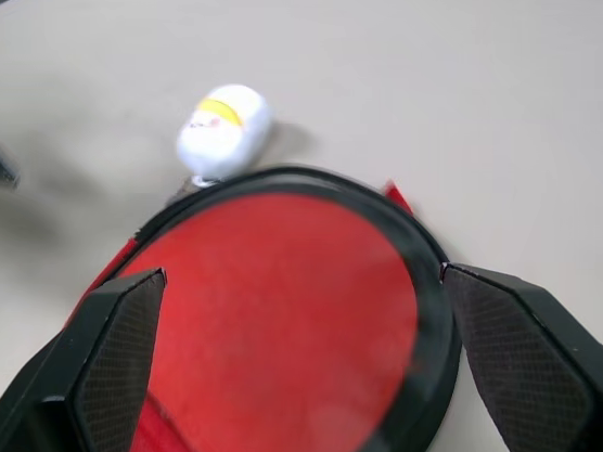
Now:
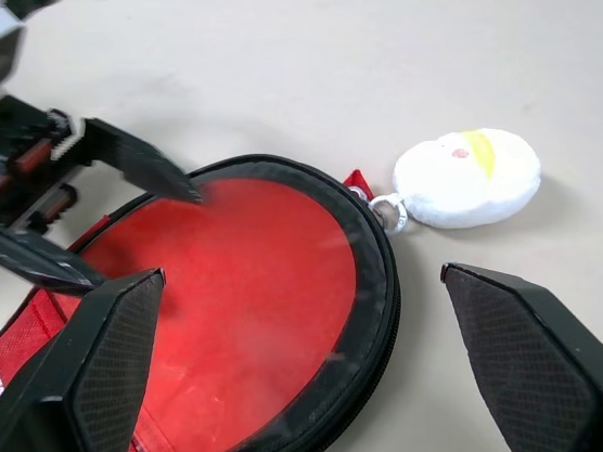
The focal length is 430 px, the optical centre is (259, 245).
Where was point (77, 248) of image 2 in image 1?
[107, 276]
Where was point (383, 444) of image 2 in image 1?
out of view
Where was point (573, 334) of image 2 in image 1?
on the gripper
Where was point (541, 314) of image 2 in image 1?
on the gripper
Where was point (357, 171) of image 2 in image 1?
[394, 191]
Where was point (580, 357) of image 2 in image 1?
on the gripper
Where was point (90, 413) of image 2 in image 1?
on the gripper
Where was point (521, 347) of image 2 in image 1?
on the gripper
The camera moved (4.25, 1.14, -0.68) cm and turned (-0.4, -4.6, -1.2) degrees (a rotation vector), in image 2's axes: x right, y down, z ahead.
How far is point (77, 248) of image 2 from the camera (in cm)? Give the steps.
In image 1: (107, 276)
Lens distortion: small
Without the rotation = (107, 276) rotated by (0.4, 4.6, 1.2) degrees = (144, 270)
Disparity in x = 144 - 77 = 67 px
Pixels from centre = 144 - 259 = -115 px
Depth = (focal length * move right - pixels from centre * move ahead) / disparity = (430 * 4.25 - (-115) * (-0.68)) / 67 = (1827.5 - 78.2) / 67 = 1749.3 / 67 = 26.1 cm
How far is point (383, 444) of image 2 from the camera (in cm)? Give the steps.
In image 1: out of view, so can't triangulate
Estimated depth: about 16.7 cm
